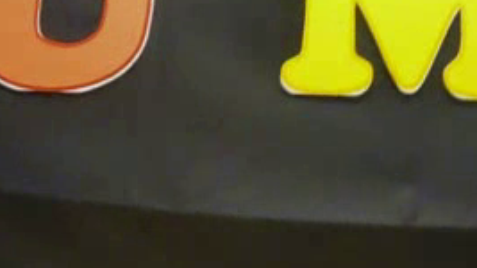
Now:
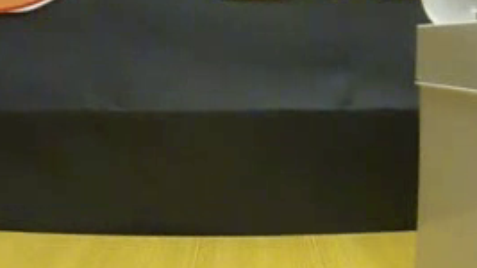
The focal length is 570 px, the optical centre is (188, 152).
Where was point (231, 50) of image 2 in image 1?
[294, 153]
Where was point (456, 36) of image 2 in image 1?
out of view
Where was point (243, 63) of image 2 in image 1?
[306, 165]
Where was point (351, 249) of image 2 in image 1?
out of view
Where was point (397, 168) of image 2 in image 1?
out of view
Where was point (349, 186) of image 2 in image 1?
out of view
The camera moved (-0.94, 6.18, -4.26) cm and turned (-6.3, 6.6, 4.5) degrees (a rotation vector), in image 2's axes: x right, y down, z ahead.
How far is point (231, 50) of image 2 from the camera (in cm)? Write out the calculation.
In image 1: (294, 153)
Lens distortion: too large to triangulate
Depth ≈ 68.5 cm
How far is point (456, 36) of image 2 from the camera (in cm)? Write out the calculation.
In image 1: out of view, so can't triangulate
Depth ≈ 29.4 cm
